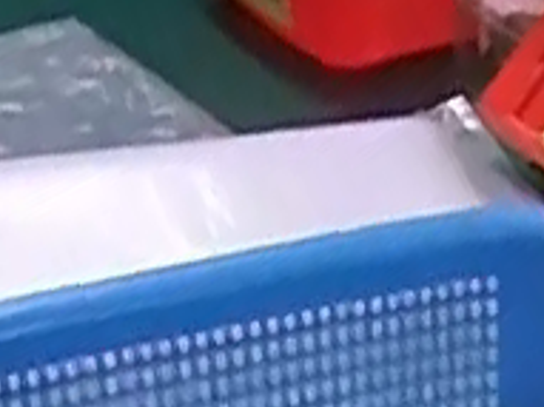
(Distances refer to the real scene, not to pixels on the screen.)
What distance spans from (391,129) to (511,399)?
0.170 m

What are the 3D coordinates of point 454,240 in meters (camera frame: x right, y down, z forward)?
(0.049, 0.010, 0.441)

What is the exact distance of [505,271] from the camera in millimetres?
443

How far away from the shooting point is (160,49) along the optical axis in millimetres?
750

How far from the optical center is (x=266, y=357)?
434 millimetres

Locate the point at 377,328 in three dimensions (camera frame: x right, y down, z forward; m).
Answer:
(0.028, 0.034, 0.439)

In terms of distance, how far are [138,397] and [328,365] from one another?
2.06 inches

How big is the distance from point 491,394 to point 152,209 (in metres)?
0.153

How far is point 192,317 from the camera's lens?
1.406 ft

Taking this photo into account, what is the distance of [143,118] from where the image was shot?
2.079ft

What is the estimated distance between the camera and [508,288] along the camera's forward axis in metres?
0.446

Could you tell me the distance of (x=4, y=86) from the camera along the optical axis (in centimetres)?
67.4

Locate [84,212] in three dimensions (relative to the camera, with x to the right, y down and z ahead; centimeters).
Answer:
(-6.1, 0.3, 54.4)

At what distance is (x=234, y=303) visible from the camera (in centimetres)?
43.2

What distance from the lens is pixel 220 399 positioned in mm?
434

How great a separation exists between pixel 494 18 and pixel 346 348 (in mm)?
209
